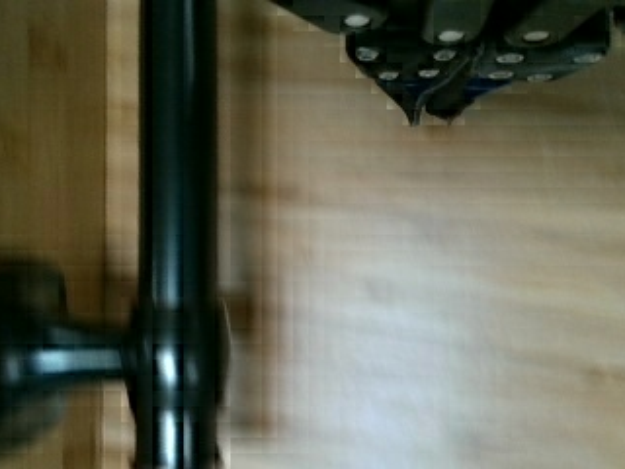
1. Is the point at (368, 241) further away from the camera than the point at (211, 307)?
yep
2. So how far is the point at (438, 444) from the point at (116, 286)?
0.128 m
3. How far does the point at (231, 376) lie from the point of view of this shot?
0.217 m
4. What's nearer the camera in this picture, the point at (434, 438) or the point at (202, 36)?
the point at (202, 36)
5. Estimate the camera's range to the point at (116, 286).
0.225 m
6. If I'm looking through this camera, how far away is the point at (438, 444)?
0.205 m
